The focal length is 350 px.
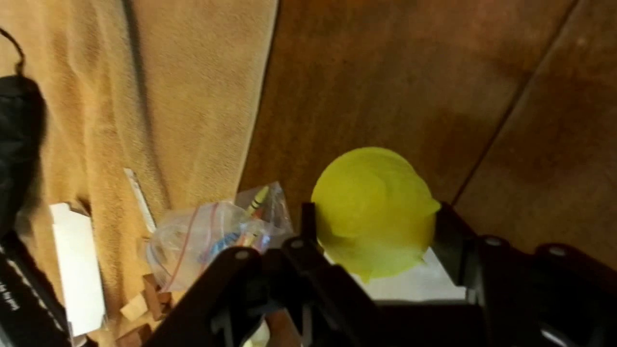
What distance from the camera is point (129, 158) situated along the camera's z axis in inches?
14.60

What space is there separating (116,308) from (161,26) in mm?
397

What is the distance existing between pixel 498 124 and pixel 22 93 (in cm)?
51.5

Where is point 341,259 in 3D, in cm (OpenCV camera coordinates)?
(1.3, 3.5, 14.9)

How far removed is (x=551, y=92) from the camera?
0.660 feet

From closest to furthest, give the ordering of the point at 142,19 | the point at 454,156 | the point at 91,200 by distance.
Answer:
1. the point at 454,156
2. the point at 142,19
3. the point at 91,200

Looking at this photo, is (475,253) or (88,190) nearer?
(475,253)

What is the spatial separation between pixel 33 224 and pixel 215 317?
0.670 metres

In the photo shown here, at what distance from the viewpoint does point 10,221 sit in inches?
22.41

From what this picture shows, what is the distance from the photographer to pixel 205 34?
1.020 feet

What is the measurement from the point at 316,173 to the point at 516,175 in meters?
0.147

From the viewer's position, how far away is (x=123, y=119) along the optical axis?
0.356 metres

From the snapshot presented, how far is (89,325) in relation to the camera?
45.9 centimetres

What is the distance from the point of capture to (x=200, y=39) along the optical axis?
0.314 metres

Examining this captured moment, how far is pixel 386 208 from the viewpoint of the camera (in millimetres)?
141

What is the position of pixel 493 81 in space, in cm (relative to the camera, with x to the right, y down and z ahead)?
(11.1, -5.8, 21.5)

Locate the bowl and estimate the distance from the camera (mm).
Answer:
[371,207], 142 mm

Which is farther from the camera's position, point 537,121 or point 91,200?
point 91,200
